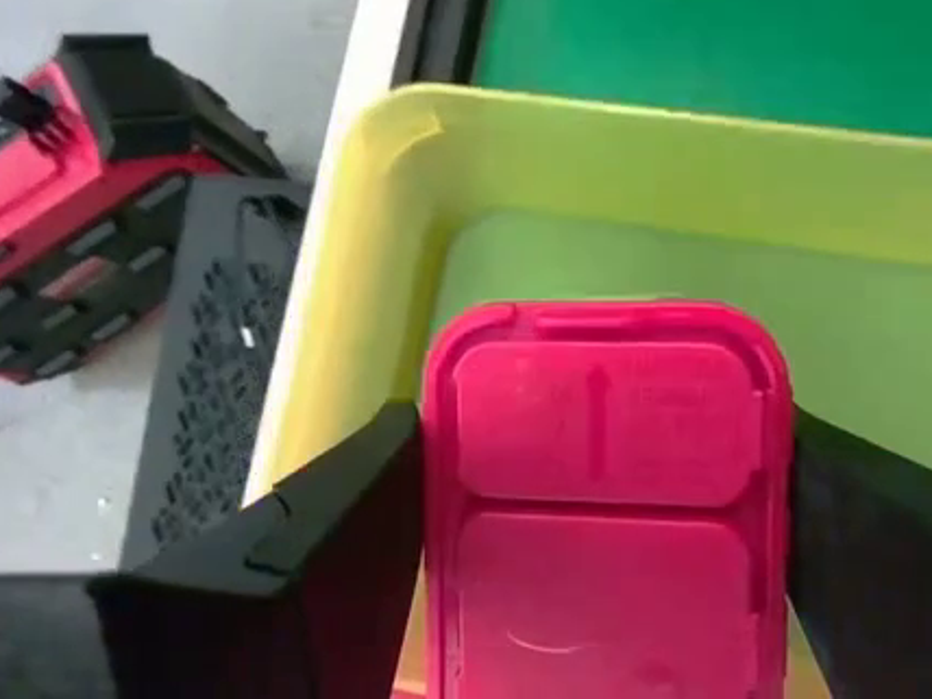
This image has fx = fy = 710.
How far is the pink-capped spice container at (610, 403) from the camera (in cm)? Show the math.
Real span ≈ 4.7 cm
Edges: (427, 499), (785, 499)
Span in the image = 785 - 427 = 358 px
Distance from the camera = focal length · real span / span in the image = 710 · 4.7 / 358 = 9.3 cm
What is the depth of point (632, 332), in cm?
9.1
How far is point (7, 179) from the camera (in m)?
0.81
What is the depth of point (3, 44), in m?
1.35
